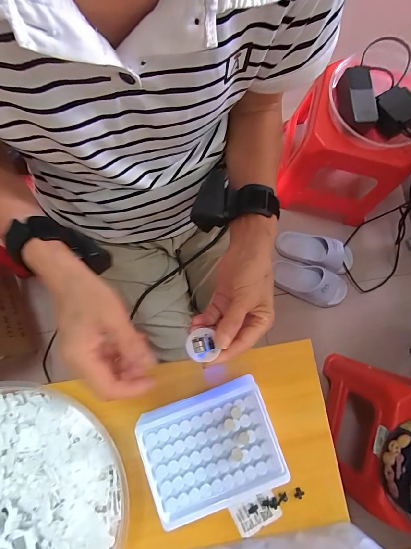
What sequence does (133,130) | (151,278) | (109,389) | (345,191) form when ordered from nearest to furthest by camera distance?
1. (109,389)
2. (133,130)
3. (151,278)
4. (345,191)

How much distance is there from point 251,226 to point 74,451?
29.3cm

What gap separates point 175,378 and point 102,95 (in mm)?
284

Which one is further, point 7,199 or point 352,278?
point 352,278

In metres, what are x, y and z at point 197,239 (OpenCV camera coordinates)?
(-0.012, -0.054, 0.460)

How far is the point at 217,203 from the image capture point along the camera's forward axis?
0.322 meters

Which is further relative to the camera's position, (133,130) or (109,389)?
(133,130)

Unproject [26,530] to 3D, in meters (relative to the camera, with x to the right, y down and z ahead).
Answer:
(-0.171, 0.244, 0.282)

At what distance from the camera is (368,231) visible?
2.840ft

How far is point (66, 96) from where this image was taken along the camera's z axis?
0.733ft

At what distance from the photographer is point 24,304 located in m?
0.826

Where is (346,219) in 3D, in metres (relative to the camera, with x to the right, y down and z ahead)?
(0.423, -0.165, 0.888)

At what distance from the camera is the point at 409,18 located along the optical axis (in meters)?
1.115

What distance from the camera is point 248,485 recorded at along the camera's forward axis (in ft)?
0.958

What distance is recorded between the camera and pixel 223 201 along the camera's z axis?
325 mm

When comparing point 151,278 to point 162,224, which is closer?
point 162,224

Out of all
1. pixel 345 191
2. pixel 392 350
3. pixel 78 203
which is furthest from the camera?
pixel 345 191

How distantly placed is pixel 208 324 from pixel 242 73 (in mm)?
237

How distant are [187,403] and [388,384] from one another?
54.7cm

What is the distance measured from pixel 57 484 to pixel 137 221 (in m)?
0.302

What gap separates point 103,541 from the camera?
0.284 m

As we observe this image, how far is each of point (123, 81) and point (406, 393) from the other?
72.1cm

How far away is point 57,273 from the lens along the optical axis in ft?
0.848
